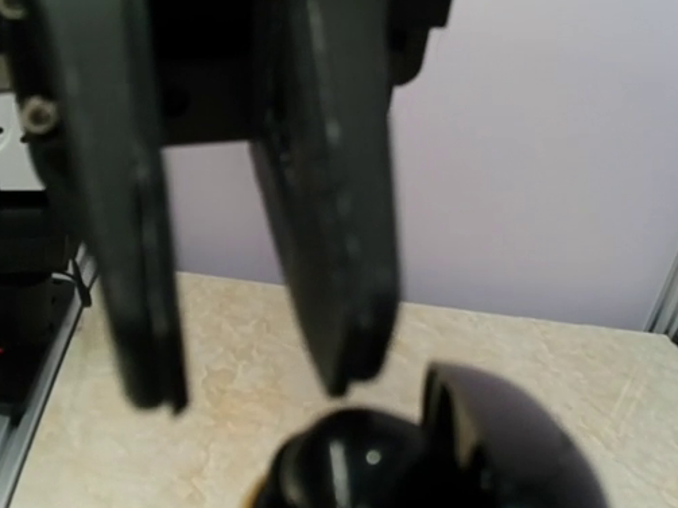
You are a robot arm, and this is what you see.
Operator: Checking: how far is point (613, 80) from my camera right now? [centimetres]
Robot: 75.9 cm.
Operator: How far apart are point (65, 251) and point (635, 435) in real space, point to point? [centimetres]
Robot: ~53.8 cm
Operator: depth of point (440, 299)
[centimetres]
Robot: Looks like 85.2 cm.
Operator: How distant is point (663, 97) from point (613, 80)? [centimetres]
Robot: roughly 7.5 cm
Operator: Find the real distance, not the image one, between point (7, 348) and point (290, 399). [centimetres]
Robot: Roughly 23.6 cm in a straight line.
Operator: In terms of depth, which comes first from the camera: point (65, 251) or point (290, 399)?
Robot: Point (65, 251) is nearer the lens.
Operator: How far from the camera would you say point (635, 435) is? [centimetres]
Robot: Somewhere near 62.5 cm.
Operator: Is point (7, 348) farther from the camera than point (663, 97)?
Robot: No
